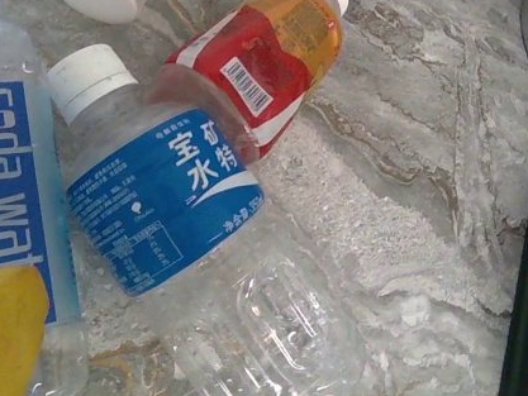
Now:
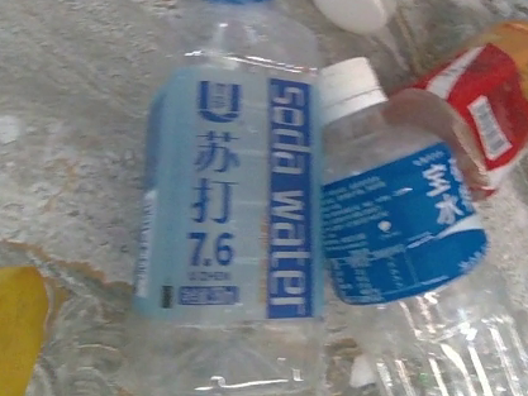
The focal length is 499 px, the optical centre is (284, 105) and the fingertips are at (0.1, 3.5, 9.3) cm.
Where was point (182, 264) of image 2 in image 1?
out of view
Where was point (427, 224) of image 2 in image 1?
[181, 194]
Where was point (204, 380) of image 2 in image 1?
out of view
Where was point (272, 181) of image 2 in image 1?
out of view
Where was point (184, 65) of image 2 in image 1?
out of view
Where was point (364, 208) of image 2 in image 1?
[113, 194]
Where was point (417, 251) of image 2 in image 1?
[175, 223]
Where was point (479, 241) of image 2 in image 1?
[247, 197]
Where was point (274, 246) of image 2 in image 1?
out of view
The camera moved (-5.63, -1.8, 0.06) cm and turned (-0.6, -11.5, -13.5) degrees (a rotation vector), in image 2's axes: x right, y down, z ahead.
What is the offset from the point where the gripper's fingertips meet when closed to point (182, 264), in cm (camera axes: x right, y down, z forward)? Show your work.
Same point in image 1: out of view, so can't triangulate
Estimated depth ≈ 14.0 cm
Right of the camera = (x - centre x) * depth / focal length = (182 - 284) * 14.0 / 499 = -2.9 cm
Down from the camera = (y - centre y) * depth / focal length = (264 - 105) * 14.0 / 499 = 4.5 cm
Offset = (right, down, depth) - fingertips = (-2.9, 4.5, 14.0) - (0.1, 3.5, 9.3) = (-3.0, 1.0, 4.7) cm
If I closed now, would that point be between the fingertips? no
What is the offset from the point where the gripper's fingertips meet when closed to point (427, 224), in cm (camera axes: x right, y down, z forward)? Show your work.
Same point in image 1: (181, 194)
Lens distortion: small
With the camera's turn undone = (181, 194) rotated by (0.6, 11.5, 13.5) degrees = (265, 172)
Disparity in x = 265 - 427 = -162 px
Pixels from centre = 265 - 284 = -19 px
Depth = (focal length * move right - pixels from centre * move ahead) / disparity = (499 * (-5.63) - (-19) * 0.06) / (-162) = (-2809.37 - (-1.14)) / (-162) = -2808.23 / (-162) = 17.3 cm
Right of the camera = (x - centre x) * depth / focal length = (427 - 284) * 17.3 / 499 = 5.0 cm
Down from the camera = (y - centre y) * depth / focal length = (224 - 105) * 17.3 / 499 = 4.1 cm
Offset = (right, down, depth) - fingertips = (5.0, 4.1, 17.3) - (0.1, 3.5, 9.3) = (4.9, 0.6, 8.0) cm
If I closed now, would that point be between the fingertips? no
